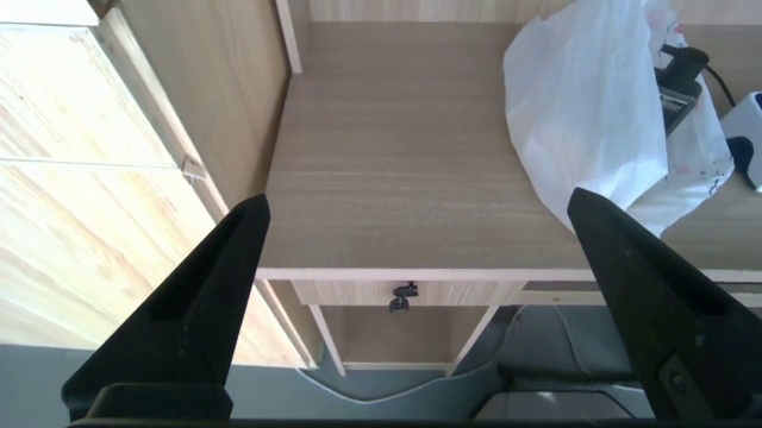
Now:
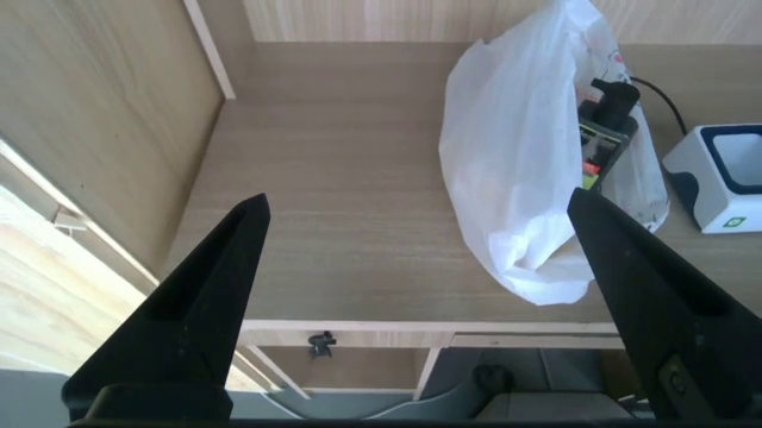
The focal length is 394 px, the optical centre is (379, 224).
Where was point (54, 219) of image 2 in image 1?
[183, 167]
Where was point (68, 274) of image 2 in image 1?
[170, 228]
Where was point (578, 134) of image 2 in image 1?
[657, 92]
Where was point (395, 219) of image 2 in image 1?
[469, 180]
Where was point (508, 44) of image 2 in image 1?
[576, 16]
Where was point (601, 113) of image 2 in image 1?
[669, 77]
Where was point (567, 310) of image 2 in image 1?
hidden
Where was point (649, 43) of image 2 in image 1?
[688, 23]
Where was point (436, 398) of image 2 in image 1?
[467, 374]
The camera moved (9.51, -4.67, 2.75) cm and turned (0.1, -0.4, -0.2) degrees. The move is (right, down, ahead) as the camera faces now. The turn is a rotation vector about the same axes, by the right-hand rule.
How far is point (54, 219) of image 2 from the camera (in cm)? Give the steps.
Match in image 1: (183, 167)
Lens distortion: small
With the camera's turn undone = (183, 167) rotated by (-0.1, 0.4, 0.2) degrees = (187, 167)
Disparity in x = 187 - 54 = 133 px
Pixels from centre = 187 - 379 = -192 px
Depth = (focal length * move right - pixels from centre * move ahead) / disparity = (394 * 9.51 - (-192) * 2.75) / 133 = (3746.94 - (-528)) / 133 = 4274.94 / 133 = 32.1 cm
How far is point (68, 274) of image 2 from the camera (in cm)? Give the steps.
Match in image 1: (170, 228)
Lens distortion: small
With the camera's turn undone = (170, 228) rotated by (-0.1, 0.4, 0.2) degrees = (173, 228)
Disparity in x = 173 - 68 = 105 px
Pixels from centre = 173 - 379 = -206 px
Depth = (focal length * move right - pixels from centre * move ahead) / disparity = (394 * 9.51 - (-206) * 2.75) / 105 = (3746.94 - (-566.5)) / 105 = 4313.44 / 105 = 41.1 cm
